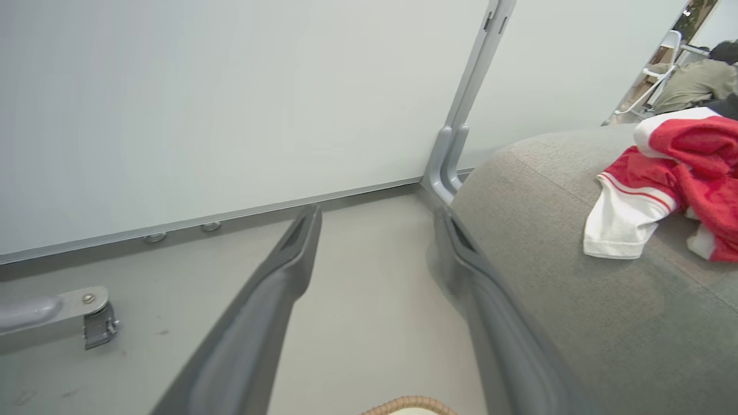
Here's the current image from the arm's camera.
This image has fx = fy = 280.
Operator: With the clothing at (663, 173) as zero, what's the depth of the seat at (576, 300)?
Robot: ~2.3 inches
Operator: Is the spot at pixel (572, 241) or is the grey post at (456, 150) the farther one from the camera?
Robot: The grey post at (456, 150)
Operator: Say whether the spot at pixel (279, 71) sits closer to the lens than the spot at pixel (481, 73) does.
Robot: Yes
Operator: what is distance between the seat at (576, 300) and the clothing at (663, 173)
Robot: ~7.4 inches
